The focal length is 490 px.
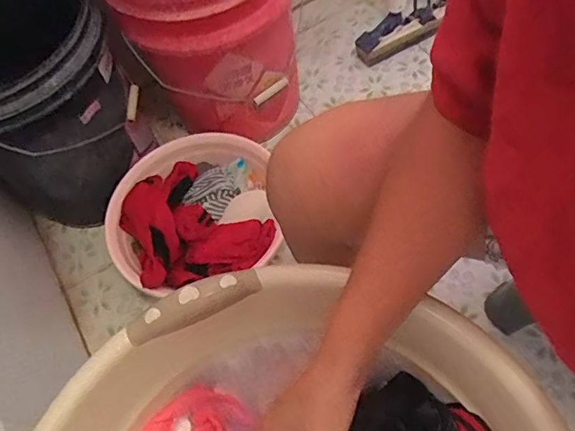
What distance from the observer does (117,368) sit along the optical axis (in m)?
0.407

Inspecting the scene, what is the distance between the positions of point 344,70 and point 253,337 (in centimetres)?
80.9

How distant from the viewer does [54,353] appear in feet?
2.775

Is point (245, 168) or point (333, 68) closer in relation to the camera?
point (245, 168)

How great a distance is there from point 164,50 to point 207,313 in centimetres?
50.7

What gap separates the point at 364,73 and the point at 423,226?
0.848 m

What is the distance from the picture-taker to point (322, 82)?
111.8 centimetres

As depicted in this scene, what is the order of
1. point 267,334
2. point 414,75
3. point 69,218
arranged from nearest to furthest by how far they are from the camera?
point 267,334
point 69,218
point 414,75

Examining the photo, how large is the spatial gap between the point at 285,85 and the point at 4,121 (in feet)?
1.547

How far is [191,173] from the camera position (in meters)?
0.916

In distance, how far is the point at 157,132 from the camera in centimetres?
110.6

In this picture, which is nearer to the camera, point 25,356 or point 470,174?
point 470,174

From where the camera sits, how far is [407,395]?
0.383 m

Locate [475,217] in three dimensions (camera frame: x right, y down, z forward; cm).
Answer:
(12.9, 0.1, 32.8)

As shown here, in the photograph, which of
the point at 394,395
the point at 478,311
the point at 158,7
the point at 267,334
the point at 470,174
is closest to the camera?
the point at 470,174

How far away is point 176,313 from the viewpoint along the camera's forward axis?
16.14 inches

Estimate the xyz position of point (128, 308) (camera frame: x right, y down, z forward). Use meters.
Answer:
(-0.301, 0.177, 0.931)

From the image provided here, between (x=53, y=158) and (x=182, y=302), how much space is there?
51.9 cm

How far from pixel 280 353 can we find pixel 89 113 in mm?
544

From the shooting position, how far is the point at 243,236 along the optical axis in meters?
0.786

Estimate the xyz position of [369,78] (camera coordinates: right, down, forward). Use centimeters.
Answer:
(18.5, -31.2, 110.0)

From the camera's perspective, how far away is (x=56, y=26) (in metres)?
1.071

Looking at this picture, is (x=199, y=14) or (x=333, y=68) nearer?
(x=199, y=14)
